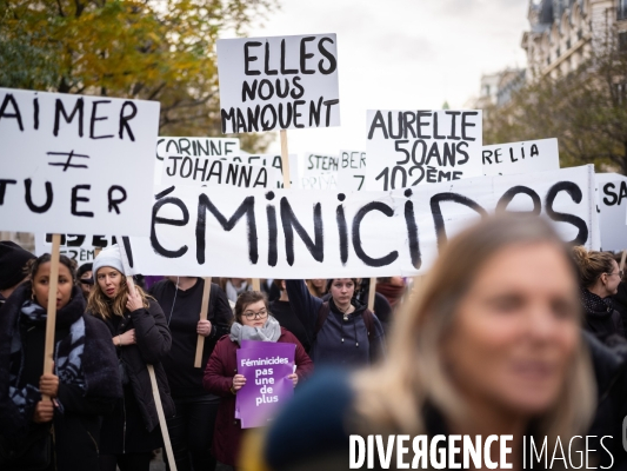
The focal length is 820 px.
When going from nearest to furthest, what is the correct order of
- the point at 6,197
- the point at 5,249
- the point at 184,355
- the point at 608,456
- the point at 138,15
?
the point at 608,456 < the point at 6,197 < the point at 5,249 < the point at 184,355 < the point at 138,15

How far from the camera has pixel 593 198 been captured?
6123 mm

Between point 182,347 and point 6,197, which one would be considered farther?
point 182,347

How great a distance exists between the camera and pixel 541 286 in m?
1.47

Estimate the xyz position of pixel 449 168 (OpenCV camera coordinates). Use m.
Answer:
(1.42, -0.69, 8.57)

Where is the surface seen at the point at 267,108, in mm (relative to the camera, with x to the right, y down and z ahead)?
(-400, -1101, 7151)

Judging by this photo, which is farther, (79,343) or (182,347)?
(182,347)

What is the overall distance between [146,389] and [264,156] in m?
5.89

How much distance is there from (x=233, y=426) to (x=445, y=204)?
231 centimetres

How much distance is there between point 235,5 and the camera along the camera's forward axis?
1868 centimetres

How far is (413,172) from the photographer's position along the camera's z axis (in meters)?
8.52

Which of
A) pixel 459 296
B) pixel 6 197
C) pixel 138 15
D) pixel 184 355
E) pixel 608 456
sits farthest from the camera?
pixel 138 15

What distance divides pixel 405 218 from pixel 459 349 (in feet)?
16.1

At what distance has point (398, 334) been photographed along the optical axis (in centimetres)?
156

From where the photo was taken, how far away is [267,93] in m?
7.19

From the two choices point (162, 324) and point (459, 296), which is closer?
point (459, 296)

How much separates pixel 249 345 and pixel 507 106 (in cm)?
3637

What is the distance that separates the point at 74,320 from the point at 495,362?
3472 millimetres

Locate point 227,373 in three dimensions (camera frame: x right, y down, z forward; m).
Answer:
(-0.62, 1.00, 5.92)

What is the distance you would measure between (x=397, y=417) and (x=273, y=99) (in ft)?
19.4

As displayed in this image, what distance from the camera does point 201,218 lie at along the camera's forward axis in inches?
242

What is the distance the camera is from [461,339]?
1.47 m

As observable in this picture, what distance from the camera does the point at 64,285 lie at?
4536mm
